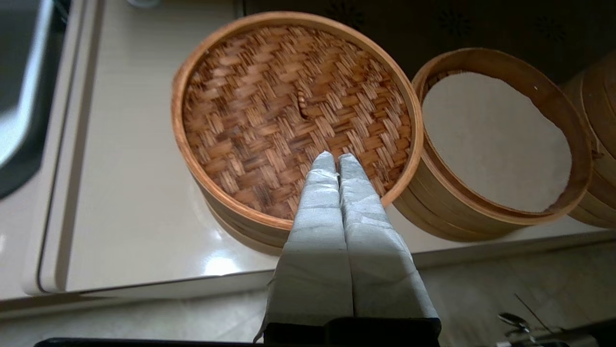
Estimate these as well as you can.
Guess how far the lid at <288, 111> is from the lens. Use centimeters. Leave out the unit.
32.5
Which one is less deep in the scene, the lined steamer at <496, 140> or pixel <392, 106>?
pixel <392, 106>
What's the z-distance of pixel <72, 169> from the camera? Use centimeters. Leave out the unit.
39.6
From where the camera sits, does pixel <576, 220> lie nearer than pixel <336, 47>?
nope
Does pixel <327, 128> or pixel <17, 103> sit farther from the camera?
pixel <17, 103>
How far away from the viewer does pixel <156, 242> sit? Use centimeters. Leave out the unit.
40.4
